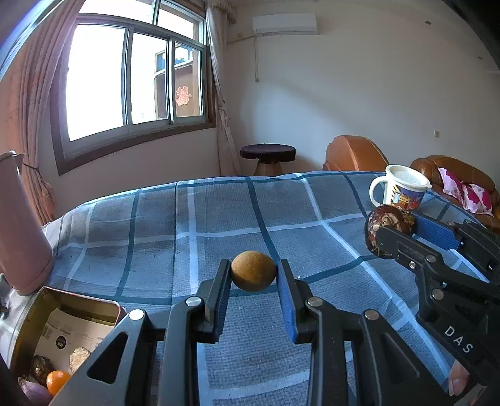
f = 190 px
Can you estimate how wide the small round brown fruit at column 252, row 269 actually is? Measure in centimetres. Round it. -> Close to 3 cm.
Need depth of the dark round stool from the camera. Measure in centimetres. Round it. -> 193 cm from the camera.
